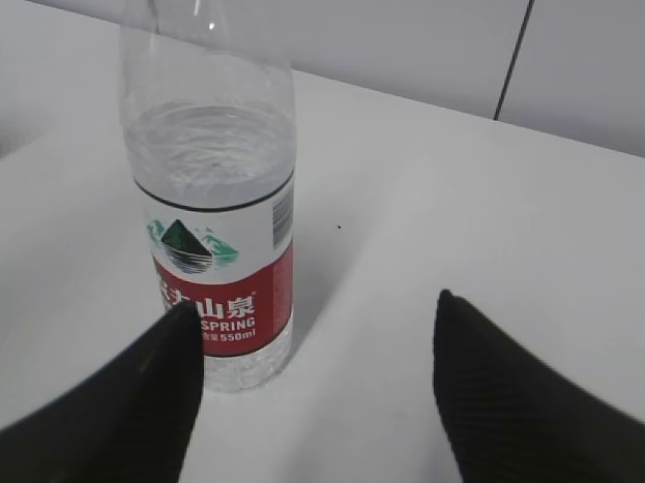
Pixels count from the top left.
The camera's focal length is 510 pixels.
Operator: Please report the distance between the lens and the surface at (544, 315). I need it in cm. Tell me briefly.
Robot: About 31.1 cm from the camera.
Operator: I'd like to know the distance between the surface at (544, 315) and the bottle at (213, 200). I need it in cm. Tell me briefly.
Robot: roughly 22.6 cm
Operator: Can you see whether the surface at (629, 224) or the bottle at (213, 200) is farther from the camera? Tell me briefly.
Robot: The surface at (629, 224).
Operator: Compute the depth of the surface at (370, 446) in camera coordinates. I need it in cm. Tell me briefly.
Robot: Maybe 24.7 cm.
Operator: is the surface at (541, 317) more distant from the lens than the surface at (636, 64)
Robot: No.
